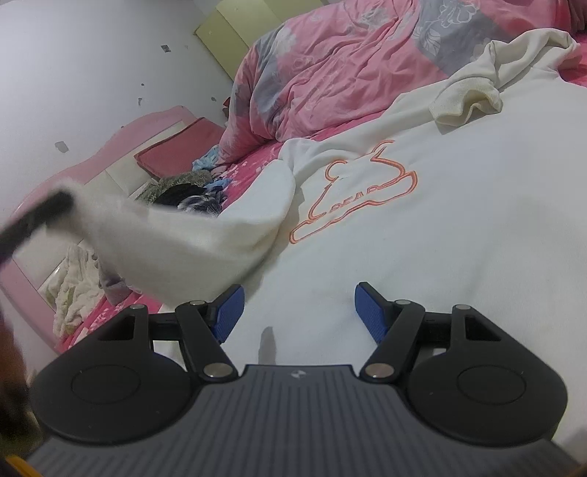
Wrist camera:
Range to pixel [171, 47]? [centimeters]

Depth: 168.5 cm.

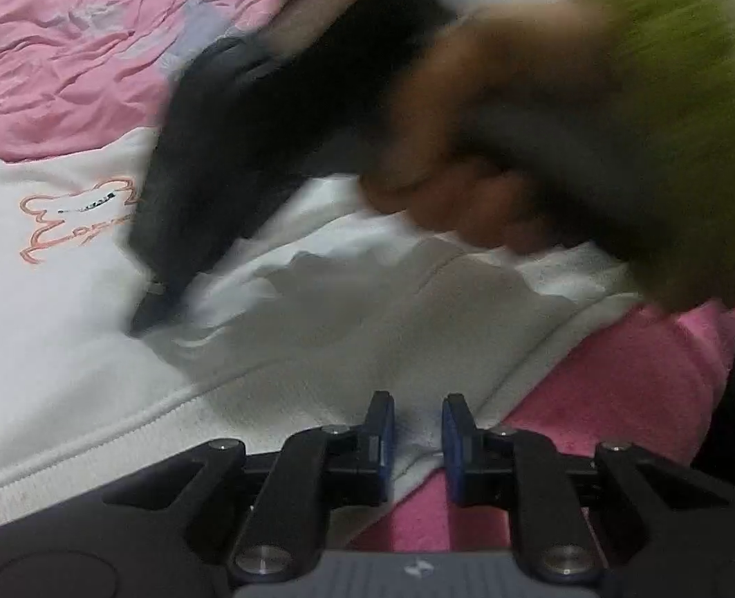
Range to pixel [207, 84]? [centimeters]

Depth: 12.8 cm.

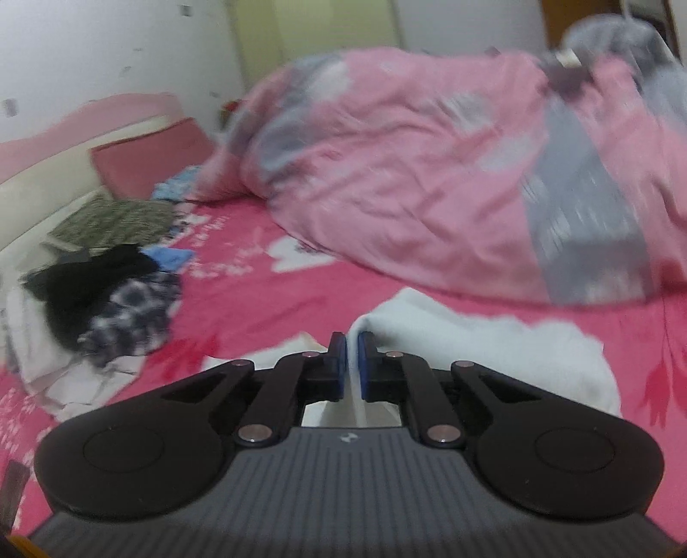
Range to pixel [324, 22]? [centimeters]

Depth: 154.0 cm.

